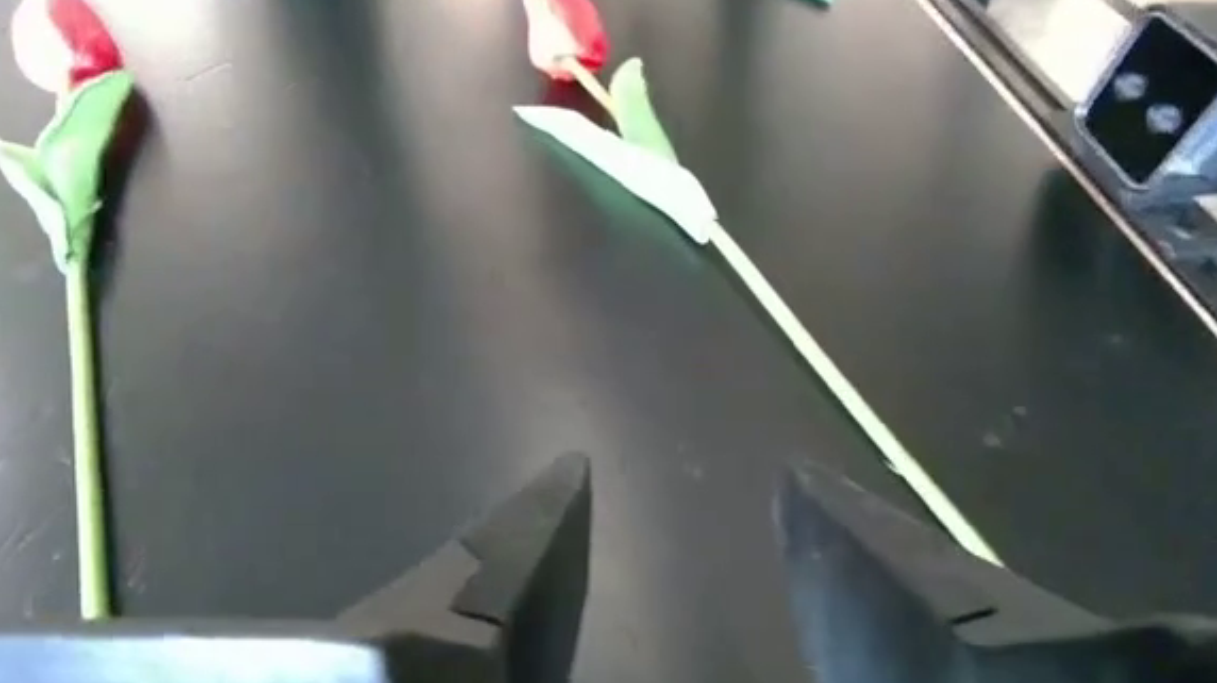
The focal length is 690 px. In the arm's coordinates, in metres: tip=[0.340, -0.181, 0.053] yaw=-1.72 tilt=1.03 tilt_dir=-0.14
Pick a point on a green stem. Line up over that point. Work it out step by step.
Green stem: pixel (92, 524)
Going straight down, the gripper lands at: (680, 623)
Error right in the image ≈ -0.146 m
Error up in the image ≈ 0.025 m
Image right, in the arm's axes = (cos(yaw), sin(yaw)) = (cos(-1.72), sin(-1.72)) = (-0.149, -0.989)
Image up, in the arm's axes = (-sin(yaw), cos(yaw)) = (0.989, -0.149)
Move = error right × image right + error up × image up = -0.146 × (-0.149, -0.989) + 0.025 × (0.989, -0.149) = (0.046, 0.141) m
Target = tip + move = (0.340, -0.181) + (0.046, 0.141) = (0.386, -0.040) m
Distance to move = √(0.046² + 0.141²) = 0.148 m
Lined up before moving (within 0.02 m)? 0.148 ≥ 0.02, so no
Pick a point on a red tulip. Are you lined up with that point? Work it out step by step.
Red tulip: pixel (569, 37)
Going straight down, the gripper lands at: (680, 623)
Error right in the image ≈ -0.033 m
Error up in the image ≈ 0.219 m
Image right, in the arm's axes = (cos(yaw), sin(yaw)) = (cos(-1.72), sin(-1.72)) = (-0.149, -0.989)
Image up, in the arm's axes = (-sin(yaw), cos(yaw)) = (0.989, -0.149)
Move = error right × image right + error up × image up = -0.033 × (-0.149, -0.989) + 0.219 × (0.989, -0.149) = (0.222, 0.000) m
Target = tip + move = (0.340, -0.181) + (0.222, 0.000) = (0.562, -0.181) m
Distance to move = √(0.222² + 0.000²) = 0.222 m
Lined up (within 0.02 m)? 0.222 ≥ 0.02, so no
